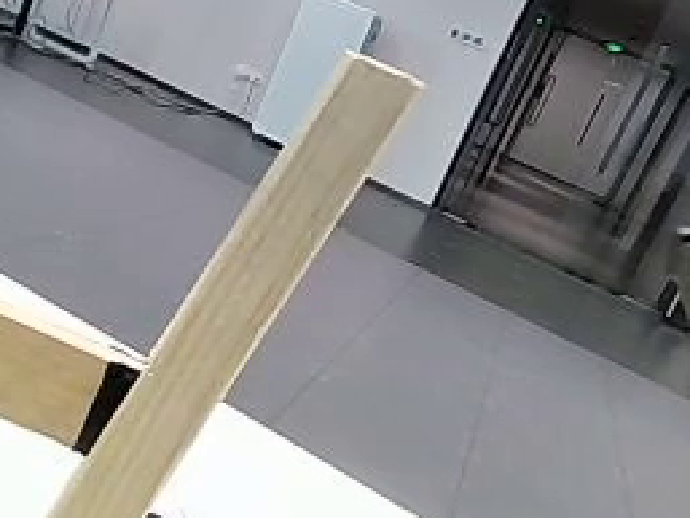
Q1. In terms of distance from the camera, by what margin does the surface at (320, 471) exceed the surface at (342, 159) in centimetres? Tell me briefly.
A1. by 30.5 centimeters

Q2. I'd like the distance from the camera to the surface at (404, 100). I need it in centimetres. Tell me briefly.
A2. I'd say 17.3 centimeters.

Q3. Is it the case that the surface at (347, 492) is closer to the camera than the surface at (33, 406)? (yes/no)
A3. No.

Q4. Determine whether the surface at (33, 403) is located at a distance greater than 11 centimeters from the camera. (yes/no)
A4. Yes.

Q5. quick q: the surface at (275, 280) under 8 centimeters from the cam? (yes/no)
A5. No.

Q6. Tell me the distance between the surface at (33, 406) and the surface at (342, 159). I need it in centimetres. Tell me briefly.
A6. ~9.7 centimeters

